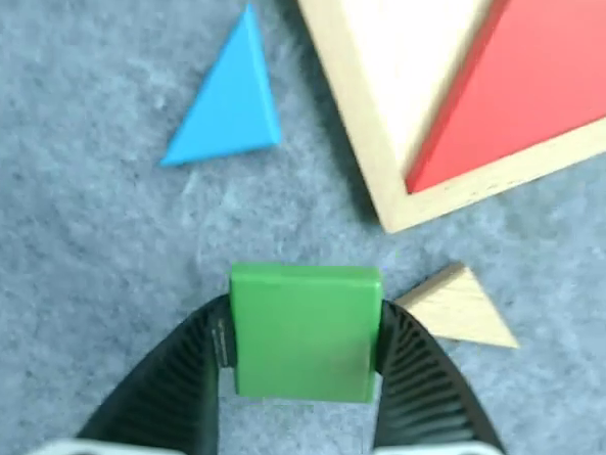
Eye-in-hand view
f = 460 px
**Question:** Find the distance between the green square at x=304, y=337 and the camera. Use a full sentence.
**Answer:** The scene depth at the green square at x=304, y=337 is 11 cm.

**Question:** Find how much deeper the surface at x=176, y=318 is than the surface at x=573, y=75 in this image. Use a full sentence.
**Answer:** The difference in camera distance, the surface at x=176, y=318 minus the surface at x=573, y=75, is 4 cm.

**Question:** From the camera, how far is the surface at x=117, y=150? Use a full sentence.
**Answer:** The camera is separated from the surface at x=117, y=150 by 13 cm.

